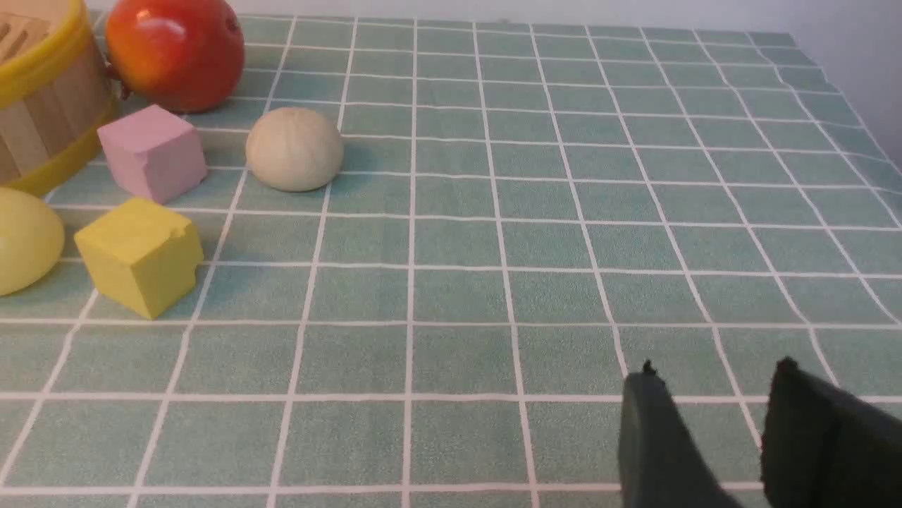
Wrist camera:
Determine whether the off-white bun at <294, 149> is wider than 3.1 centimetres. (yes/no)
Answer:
Yes.
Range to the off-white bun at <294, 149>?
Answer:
It's about 345 millimetres away.
